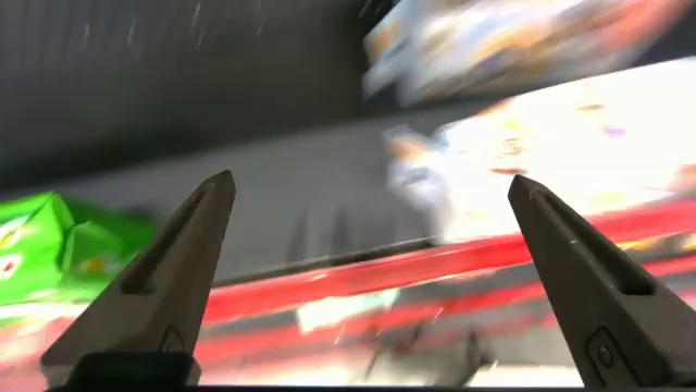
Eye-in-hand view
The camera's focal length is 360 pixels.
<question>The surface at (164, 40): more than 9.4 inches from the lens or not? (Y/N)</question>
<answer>Y</answer>
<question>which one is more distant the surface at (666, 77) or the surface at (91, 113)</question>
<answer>Of the surface at (666, 77) and the surface at (91, 113), the more distant from the viewpoint is the surface at (91, 113).</answer>
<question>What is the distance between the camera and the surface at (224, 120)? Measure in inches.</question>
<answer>The estimated depth of the surface at (224, 120) from the camera is 15.8 inches.</answer>
